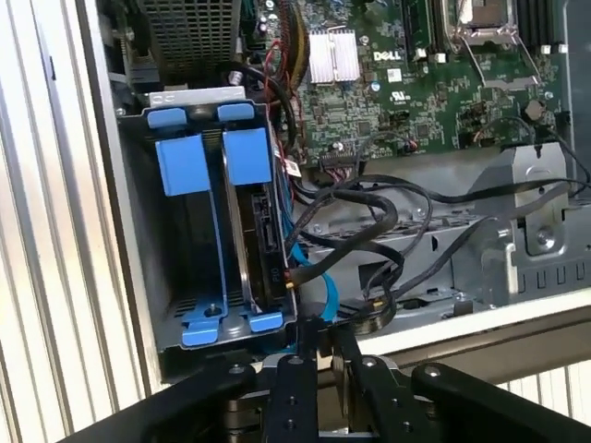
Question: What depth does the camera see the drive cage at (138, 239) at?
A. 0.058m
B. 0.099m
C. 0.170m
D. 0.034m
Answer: C. 0.170m

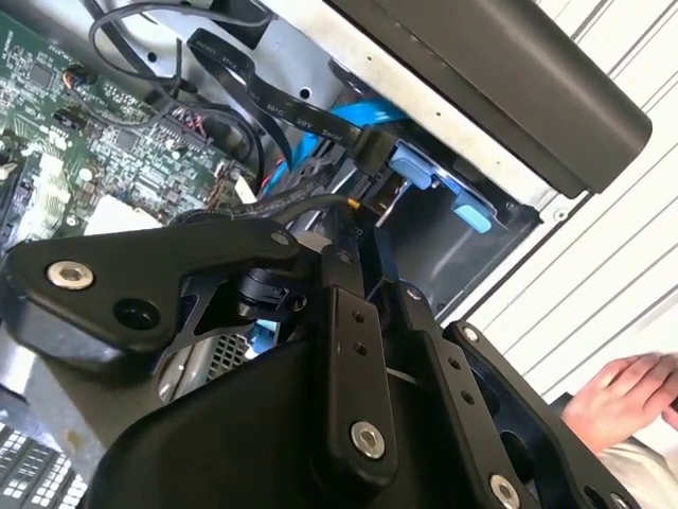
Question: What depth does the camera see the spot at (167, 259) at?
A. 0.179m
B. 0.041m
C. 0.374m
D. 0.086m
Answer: D. 0.086m

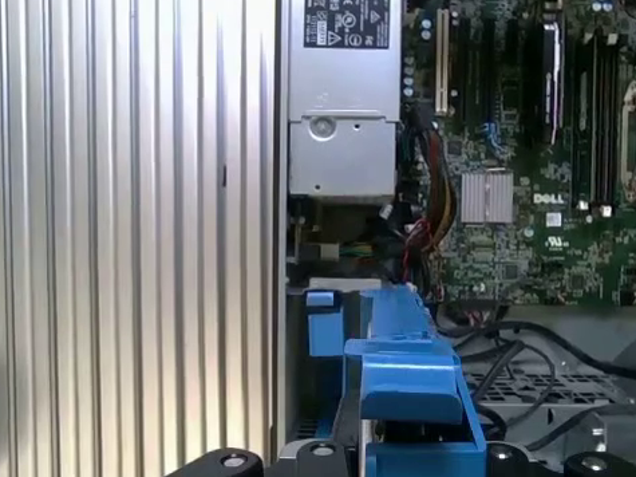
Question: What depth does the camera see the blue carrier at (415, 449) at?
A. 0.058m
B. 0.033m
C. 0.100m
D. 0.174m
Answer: C. 0.100m

